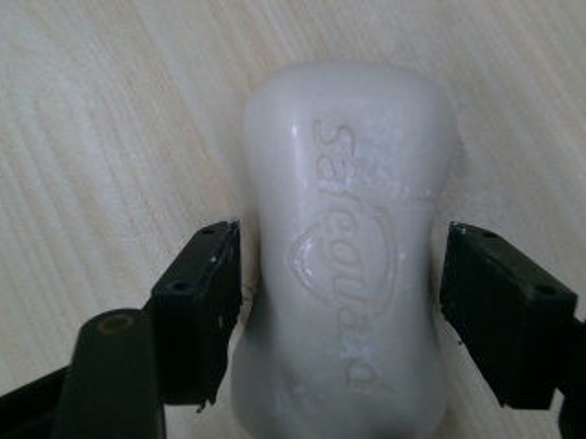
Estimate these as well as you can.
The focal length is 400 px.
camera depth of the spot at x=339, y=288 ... 0.072 m
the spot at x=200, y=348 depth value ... 0.067 m
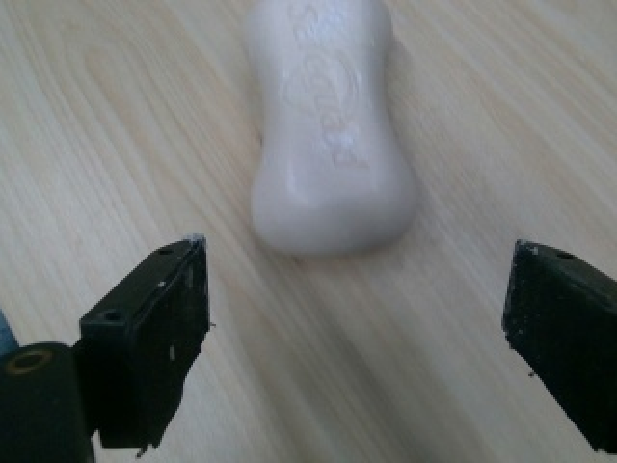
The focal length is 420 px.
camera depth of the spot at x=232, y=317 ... 0.141 m
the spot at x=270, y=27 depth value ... 0.129 m
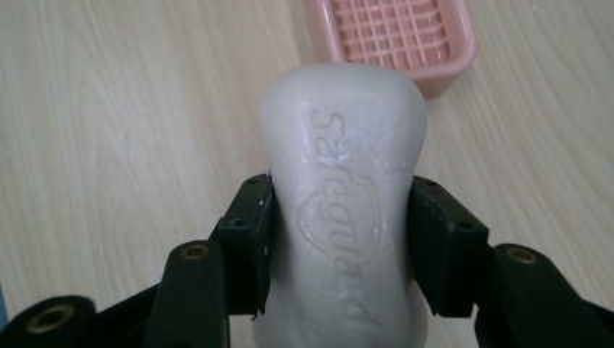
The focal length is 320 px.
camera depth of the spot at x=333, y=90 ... 0.074 m
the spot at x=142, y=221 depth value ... 0.180 m
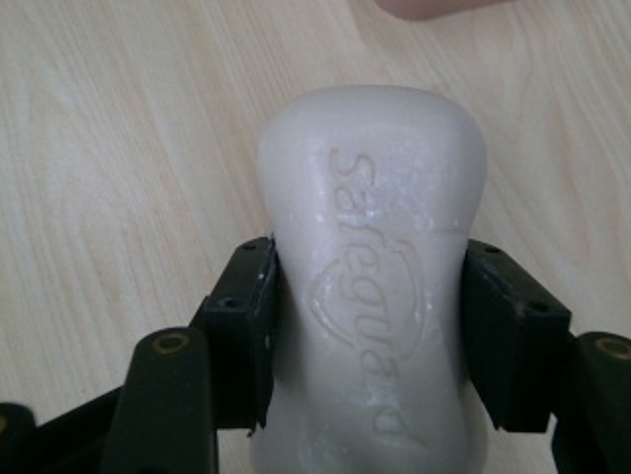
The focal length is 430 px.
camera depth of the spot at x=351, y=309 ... 0.071 m
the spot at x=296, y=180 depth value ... 0.078 m
